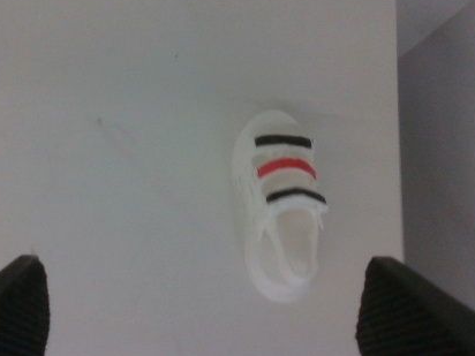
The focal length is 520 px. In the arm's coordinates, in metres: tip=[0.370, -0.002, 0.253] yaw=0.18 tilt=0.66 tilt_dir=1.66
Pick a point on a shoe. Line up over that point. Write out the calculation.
Shoe: pixel (281, 205)
Where the gripper would land: (161, 309)
Offset right in the picture ≈ 0.083 m
Offset up in the picture ≈ 0.071 m
Picture right, in the arm's axes = (cos(yaw), sin(yaw)) = (cos(0.18), sin(0.18)) = (0.984, 0.179)
Picture up, in the arm's axes = (-sin(yaw), cos(yaw)) = (-0.179, 0.984)
Move = offset right * picture right + offset up * picture up = 0.083 * (0.984, 0.179) + 0.071 * (-0.179, 0.984) = (0.069, 0.085) m
New position = tip + move = (0.370, -0.002) + (0.069, 0.085) = (0.439, 0.083) m
Distance to move = sqrt(0.069^2 + 0.085^2) = 0.109 m
Lined up before the move (within 0.02 m)? 0.109 >= 0.02, so no
